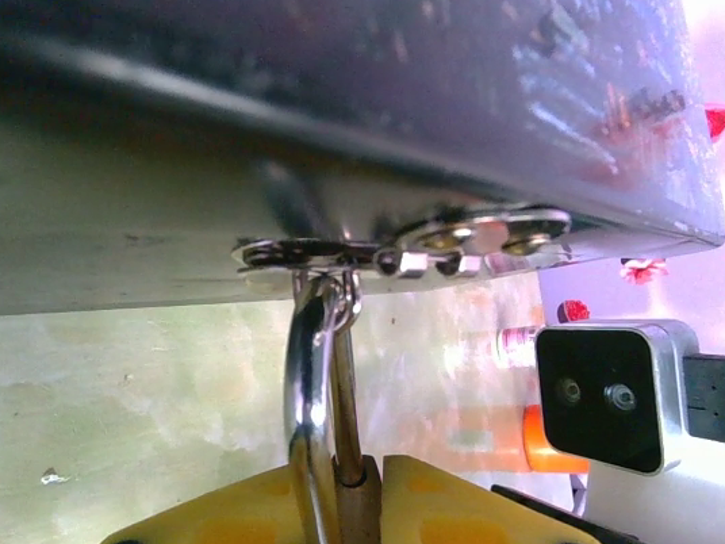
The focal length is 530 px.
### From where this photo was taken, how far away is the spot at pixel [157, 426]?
About 12.7 centimeters.

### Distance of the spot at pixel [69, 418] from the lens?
About 10.8 centimeters.

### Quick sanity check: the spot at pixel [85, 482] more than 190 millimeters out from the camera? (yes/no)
No.

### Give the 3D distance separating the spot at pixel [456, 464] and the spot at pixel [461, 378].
About 5.1 centimeters.

